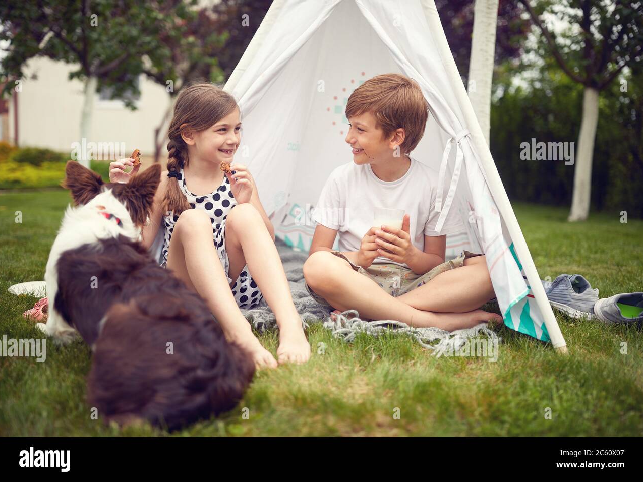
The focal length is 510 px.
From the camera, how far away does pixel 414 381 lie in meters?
1.88

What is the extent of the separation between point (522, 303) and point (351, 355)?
86 cm

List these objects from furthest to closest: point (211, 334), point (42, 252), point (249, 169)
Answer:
point (42, 252) > point (249, 169) > point (211, 334)

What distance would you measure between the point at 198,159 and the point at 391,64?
63.9 inches

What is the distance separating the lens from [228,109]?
2619mm

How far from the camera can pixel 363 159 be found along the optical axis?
9.03 feet

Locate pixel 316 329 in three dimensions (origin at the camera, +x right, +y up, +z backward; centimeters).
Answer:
(-2, -43, -249)

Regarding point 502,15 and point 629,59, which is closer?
point 629,59

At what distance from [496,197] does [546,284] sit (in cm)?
101

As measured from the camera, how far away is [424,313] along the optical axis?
2.54m

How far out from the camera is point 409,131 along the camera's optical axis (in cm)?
272

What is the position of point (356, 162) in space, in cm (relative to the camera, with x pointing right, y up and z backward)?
(19, 43, -277)

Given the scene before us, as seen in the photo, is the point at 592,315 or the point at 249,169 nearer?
the point at 592,315

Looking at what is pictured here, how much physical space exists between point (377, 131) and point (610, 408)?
1.63 metres

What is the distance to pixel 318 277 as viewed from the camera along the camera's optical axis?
246 cm

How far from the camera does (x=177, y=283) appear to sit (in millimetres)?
1820

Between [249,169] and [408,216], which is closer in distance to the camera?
[408,216]

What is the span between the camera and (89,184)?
6.86 feet

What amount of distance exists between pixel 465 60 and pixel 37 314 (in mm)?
9974

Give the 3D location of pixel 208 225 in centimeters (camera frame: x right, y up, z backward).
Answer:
(-51, 7, -228)

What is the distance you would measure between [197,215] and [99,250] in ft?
1.62

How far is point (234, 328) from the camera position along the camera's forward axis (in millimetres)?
2156

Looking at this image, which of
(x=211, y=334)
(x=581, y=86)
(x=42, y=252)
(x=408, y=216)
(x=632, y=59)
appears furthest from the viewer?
(x=581, y=86)
